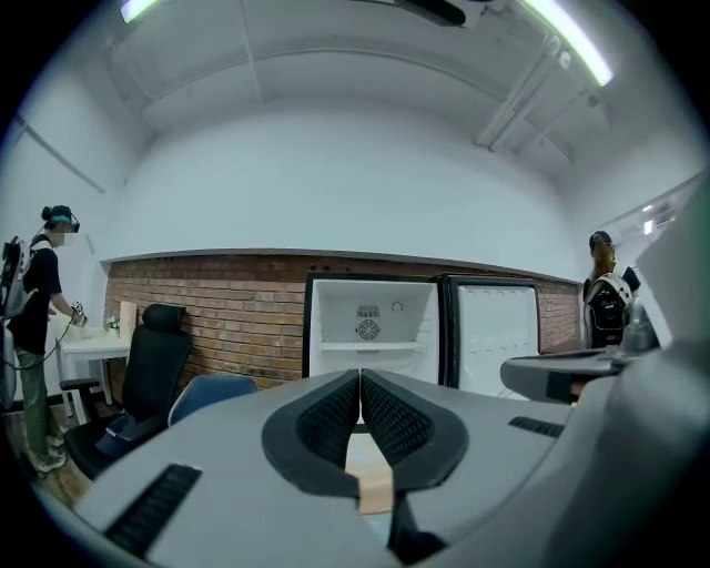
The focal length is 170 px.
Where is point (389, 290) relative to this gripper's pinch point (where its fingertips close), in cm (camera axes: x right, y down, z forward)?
(10.0, -3.6, 43.3)

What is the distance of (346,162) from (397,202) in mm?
441

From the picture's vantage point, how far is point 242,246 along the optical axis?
799mm

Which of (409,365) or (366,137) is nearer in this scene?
(409,365)

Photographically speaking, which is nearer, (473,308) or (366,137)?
(473,308)

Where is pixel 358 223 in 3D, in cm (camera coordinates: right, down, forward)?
(1.1, -33.8, 88.6)

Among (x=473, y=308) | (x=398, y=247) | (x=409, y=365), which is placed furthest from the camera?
(x=398, y=247)

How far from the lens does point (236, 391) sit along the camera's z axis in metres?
0.576

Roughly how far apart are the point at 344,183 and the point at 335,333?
856 mm

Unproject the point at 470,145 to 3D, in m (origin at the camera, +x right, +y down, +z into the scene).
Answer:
(1.116, -1.366, 1.165)

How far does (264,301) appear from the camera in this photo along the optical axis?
0.881 m

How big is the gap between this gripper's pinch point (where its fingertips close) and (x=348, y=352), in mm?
597

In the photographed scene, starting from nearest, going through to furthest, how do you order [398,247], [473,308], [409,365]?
1. [473,308]
2. [409,365]
3. [398,247]

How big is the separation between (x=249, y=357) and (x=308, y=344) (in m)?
0.639

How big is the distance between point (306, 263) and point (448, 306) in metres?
0.769

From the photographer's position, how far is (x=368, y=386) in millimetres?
95

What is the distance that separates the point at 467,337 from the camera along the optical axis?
1.418ft

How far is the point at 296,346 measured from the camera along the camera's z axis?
0.851 m

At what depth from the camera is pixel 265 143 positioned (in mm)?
947

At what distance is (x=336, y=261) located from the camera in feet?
3.151

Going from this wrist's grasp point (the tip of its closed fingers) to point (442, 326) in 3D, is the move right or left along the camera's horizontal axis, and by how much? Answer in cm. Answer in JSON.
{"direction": "right", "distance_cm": 25.3}

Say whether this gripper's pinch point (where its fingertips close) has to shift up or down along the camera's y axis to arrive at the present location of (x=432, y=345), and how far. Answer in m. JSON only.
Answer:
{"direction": "down", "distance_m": 0.143}

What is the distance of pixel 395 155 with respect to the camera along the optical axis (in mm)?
1012

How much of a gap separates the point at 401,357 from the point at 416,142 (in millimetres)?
1546

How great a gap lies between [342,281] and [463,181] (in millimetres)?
1293

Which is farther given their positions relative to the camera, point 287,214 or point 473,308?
point 287,214

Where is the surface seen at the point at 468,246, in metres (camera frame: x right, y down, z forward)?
(0.714, -0.244, 0.942)
